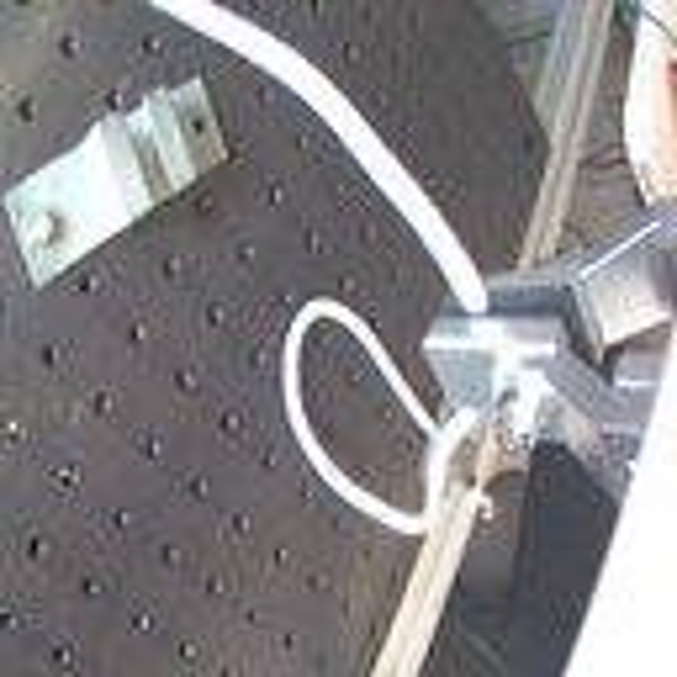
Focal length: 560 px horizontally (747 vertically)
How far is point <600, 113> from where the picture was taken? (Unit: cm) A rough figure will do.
106 cm
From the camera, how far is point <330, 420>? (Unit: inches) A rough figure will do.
11 in
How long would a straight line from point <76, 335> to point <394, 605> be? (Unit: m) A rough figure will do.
0.21 m
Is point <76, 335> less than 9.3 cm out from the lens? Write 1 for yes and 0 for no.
0
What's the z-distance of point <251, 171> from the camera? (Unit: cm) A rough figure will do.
24 cm
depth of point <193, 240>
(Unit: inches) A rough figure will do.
9 in
